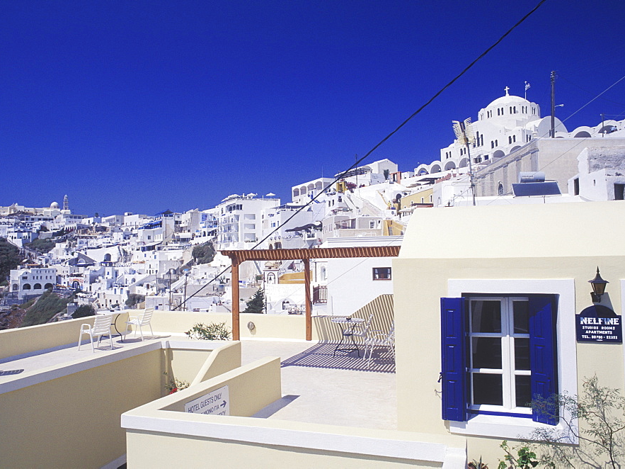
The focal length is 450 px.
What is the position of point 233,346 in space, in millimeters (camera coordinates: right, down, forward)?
(-1192, 1689, 6798)

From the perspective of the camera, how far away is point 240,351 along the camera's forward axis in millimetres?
7017

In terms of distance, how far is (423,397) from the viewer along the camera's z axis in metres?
4.28

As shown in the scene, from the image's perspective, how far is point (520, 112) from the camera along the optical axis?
80022mm

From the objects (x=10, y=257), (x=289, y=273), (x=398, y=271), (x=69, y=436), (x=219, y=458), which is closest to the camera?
(x=219, y=458)

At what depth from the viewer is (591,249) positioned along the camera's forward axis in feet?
13.1

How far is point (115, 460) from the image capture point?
19.0 ft

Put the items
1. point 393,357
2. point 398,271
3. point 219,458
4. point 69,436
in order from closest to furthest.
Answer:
point 219,458, point 398,271, point 69,436, point 393,357

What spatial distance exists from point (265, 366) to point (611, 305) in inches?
156

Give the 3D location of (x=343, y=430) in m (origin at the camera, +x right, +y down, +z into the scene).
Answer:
(0.23, 1.44, 3.33)

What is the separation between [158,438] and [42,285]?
80.0 m

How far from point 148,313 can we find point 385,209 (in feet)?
184

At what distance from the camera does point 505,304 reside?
4.17m

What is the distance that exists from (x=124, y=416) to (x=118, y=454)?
2.56m

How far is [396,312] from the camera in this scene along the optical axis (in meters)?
4.34

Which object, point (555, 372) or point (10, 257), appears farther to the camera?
point (10, 257)

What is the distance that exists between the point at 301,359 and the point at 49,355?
5272 millimetres

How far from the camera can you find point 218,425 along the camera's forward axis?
3.59 m

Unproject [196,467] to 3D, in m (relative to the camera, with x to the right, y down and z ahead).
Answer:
(-0.95, 1.90, 3.70)

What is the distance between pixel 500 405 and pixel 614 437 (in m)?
0.89

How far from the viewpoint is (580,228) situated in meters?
4.36

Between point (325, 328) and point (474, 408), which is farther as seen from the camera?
point (325, 328)
